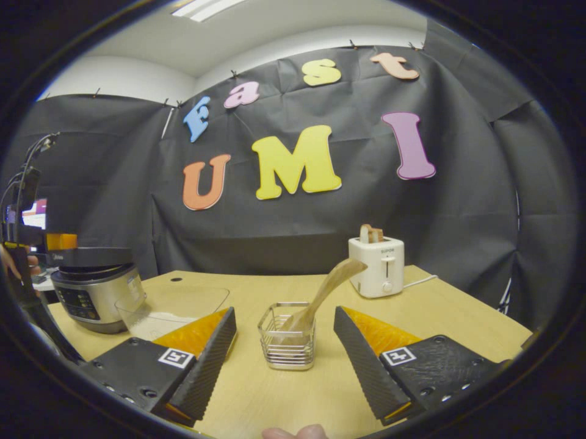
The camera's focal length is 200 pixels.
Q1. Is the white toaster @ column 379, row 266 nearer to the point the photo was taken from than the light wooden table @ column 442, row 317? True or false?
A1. false

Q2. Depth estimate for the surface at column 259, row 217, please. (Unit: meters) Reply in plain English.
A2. From the lens, the surface at column 259, row 217 is about 0.82 m away.

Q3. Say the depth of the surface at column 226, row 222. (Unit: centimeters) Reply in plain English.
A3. From the viewpoint of this photo, the surface at column 226, row 222 is 88 cm away.

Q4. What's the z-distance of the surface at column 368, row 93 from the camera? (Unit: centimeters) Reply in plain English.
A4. Along the camera's viewing axis, the surface at column 368, row 93 is 65 cm out.

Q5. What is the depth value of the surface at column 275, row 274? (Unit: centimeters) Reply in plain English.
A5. Looking through the camera, the surface at column 275, row 274 is about 81 cm away.

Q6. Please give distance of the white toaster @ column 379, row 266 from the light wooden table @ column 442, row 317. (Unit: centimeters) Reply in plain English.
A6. Taking depth into account, the white toaster @ column 379, row 266 and the light wooden table @ column 442, row 317 are 23 cm apart.

